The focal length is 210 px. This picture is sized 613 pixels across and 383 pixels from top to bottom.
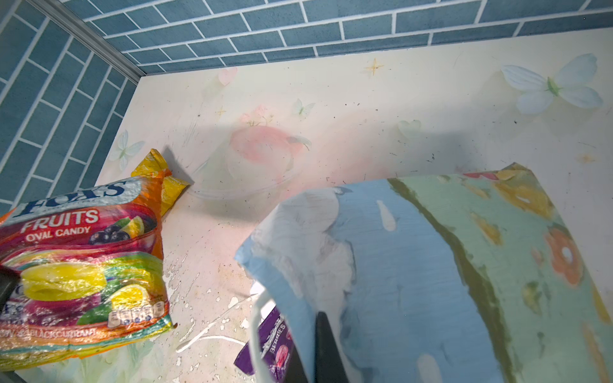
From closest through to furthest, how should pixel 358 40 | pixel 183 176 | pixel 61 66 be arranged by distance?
pixel 358 40 < pixel 183 176 < pixel 61 66

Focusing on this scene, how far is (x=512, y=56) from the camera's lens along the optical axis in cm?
33.1

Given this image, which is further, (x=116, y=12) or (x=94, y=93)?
(x=94, y=93)

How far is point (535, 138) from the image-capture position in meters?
0.29

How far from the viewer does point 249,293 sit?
346 millimetres

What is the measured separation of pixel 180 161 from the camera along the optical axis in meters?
0.47

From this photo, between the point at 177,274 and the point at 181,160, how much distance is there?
0.747 ft

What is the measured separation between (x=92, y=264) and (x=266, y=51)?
0.48 meters

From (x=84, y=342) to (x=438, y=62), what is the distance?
20.92 inches

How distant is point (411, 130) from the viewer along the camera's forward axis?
1.129ft

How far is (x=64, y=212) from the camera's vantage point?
0.16m

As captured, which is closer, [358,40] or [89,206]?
[89,206]

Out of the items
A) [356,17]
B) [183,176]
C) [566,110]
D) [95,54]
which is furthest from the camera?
[95,54]

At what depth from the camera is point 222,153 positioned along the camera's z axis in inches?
17.47

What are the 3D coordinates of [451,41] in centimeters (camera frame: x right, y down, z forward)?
(24.7, -26.3, 38.2)

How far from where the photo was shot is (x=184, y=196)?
17.41 inches

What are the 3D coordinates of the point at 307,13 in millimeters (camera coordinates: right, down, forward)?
(-8, -314, 387)

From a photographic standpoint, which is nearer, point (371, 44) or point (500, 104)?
point (500, 104)

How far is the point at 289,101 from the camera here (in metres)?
0.43

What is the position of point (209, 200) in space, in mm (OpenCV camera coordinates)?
(-199, 1, 420)

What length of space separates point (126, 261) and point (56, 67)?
63.5 centimetres

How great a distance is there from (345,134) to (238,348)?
1.187ft

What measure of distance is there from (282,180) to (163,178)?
22.9 cm
